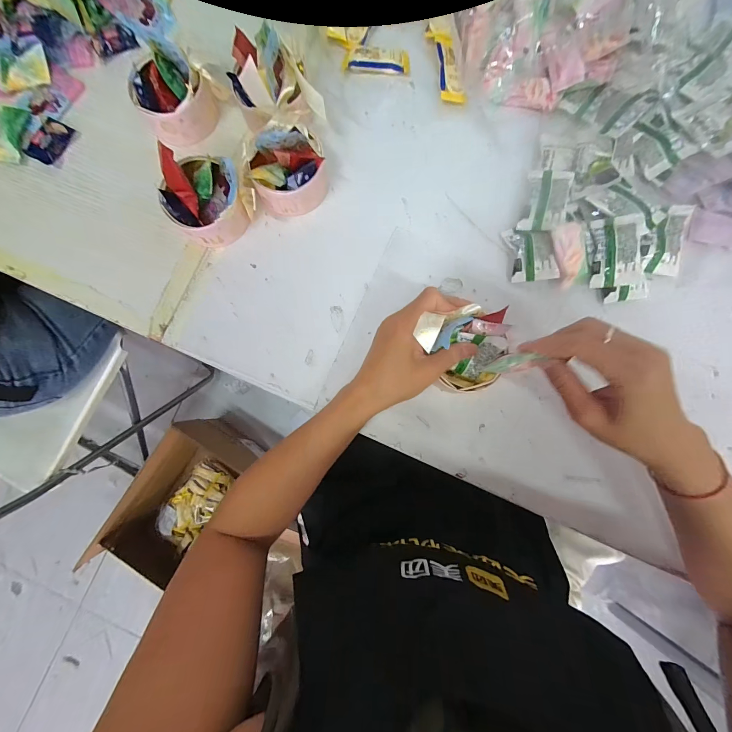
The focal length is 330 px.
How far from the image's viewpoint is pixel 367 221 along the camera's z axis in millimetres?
380

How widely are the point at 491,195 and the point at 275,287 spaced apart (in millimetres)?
270

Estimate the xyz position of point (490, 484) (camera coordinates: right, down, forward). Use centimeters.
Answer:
(13.1, 12.5, 34.5)

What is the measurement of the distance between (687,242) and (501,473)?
330 millimetres

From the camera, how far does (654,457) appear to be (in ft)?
0.781

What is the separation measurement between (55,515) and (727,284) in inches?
70.08

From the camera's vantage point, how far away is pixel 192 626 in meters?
0.238

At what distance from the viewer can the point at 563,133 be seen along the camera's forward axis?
0.370 m

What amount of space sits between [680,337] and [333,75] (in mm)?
508

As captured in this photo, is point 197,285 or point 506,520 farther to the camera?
point 506,520

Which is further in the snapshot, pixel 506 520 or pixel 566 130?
pixel 506 520

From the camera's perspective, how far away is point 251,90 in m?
0.302

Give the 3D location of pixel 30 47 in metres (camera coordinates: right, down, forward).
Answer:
(-0.409, -0.388, 0.398)

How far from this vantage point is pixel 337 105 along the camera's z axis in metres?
0.401

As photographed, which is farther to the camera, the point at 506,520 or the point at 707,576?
the point at 506,520

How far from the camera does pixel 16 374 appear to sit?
1.863ft

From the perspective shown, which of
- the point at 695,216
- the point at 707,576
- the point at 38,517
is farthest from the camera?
the point at 38,517

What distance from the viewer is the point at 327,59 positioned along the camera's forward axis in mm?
402

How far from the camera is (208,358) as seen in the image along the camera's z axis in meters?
0.368

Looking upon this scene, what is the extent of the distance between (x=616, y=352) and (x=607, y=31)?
1.303ft

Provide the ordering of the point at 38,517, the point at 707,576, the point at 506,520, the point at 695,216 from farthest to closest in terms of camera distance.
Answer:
1. the point at 38,517
2. the point at 506,520
3. the point at 695,216
4. the point at 707,576

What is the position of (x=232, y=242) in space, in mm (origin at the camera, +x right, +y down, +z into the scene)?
(-155, -143, 379)

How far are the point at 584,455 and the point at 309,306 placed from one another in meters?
0.338
